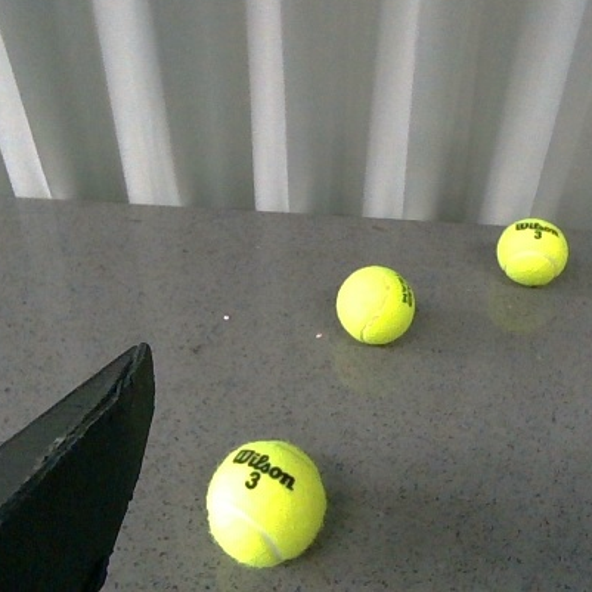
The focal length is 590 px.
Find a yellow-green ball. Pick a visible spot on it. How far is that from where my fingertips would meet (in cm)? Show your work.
Where the fingertips would meet: pixel (387, 370), depth ≈ 10.2 cm
Yellow-green ball: pixel (532, 245), depth ≈ 57.4 cm
Ahead = object depth - fingertip depth = 57.4 - 10.2 = 47.2 cm
Right of the fingertips ≈ 18.3 cm
Down from the fingertips ≈ -2.2 cm
Distance = sqrt(ahead^2 + right^2 + down^2) = sqrt(47.2^2 + 18.3^2 + (-2.2)^2) = 50.7 cm
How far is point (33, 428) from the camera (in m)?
0.08
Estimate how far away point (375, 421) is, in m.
0.44
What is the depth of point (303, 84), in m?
0.63
